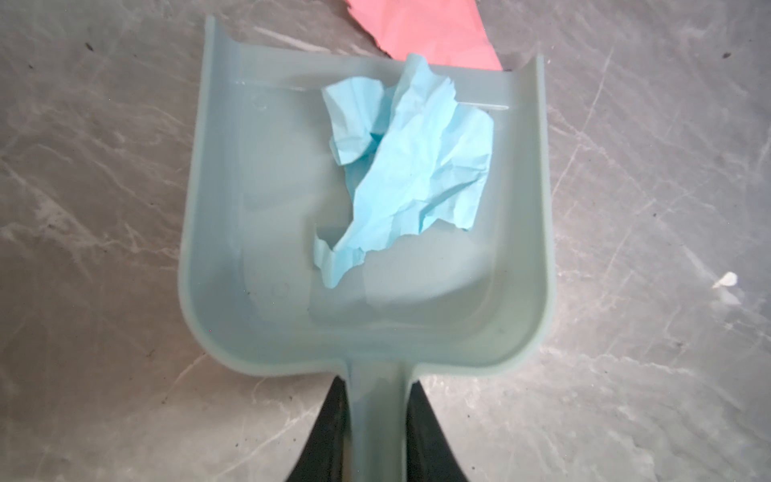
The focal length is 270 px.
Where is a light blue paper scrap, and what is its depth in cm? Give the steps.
Location: (410, 143)
Edge pixels: (344, 169), (487, 177)
Apparent size = sqrt((487 - 344)^2 + (177 - 169)^2) = 143 px
Actual size ≈ 5.7 cm
Distance = focal length * actual size / apparent size = 270 * 5.7 / 143 = 10.8 cm
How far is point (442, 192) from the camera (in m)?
0.108
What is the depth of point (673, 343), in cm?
13.8
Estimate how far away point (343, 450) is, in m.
0.081
